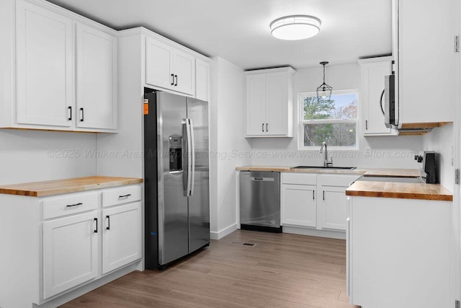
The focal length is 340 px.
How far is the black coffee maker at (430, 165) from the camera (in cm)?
269.3
